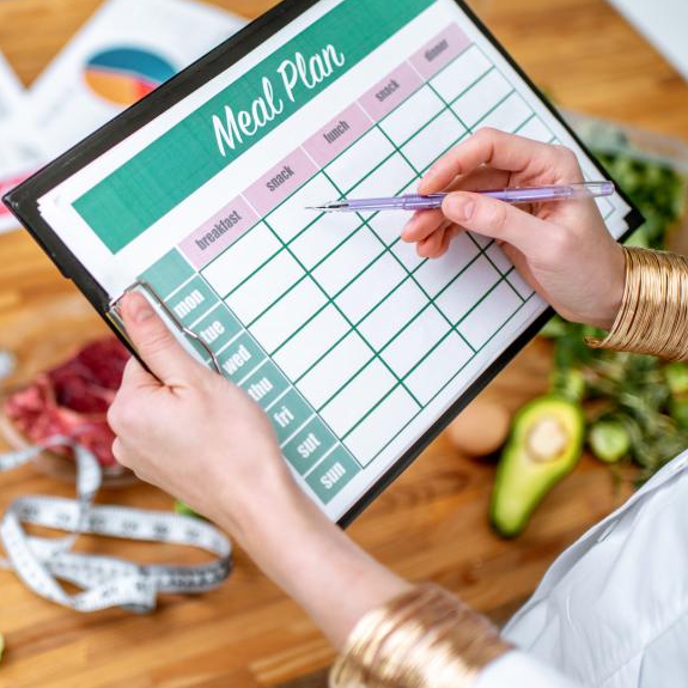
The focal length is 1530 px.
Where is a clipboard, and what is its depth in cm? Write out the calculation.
Position in the image: (219, 68)
Edges: (8, 193), (635, 226)
Apparent span = sqrt((635 - 8)**2 + (226 - 193)**2) = 628 px
Real span ~ 33.6 cm
Depth = focal length * real span / apparent span = 1530 * 33.6 / 628 = 81.9 cm
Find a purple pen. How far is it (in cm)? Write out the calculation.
Position in the image: (493, 193)
Edges: (309, 207), (613, 188)
Apparent span = sqrt((613 - 309)**2 + (207 - 188)**2) = 305 px
Real span ~ 16.6 cm
Depth = focal length * real span / apparent span = 1530 * 16.6 / 305 = 83.3 cm
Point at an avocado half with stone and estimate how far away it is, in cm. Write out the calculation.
Position in the image: (535, 460)
Edges: (498, 531), (565, 399)
Apparent span = sqrt((565 - 498)**2 + (531 - 399)**2) = 148 px
Real span ~ 10.3 cm
Depth = focal length * real span / apparent span = 1530 * 10.3 / 148 = 106.5 cm
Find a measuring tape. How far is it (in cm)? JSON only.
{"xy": [69, 516], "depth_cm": 101.7}
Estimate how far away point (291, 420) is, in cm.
81.3
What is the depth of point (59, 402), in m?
1.067
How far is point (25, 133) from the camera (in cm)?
127.4
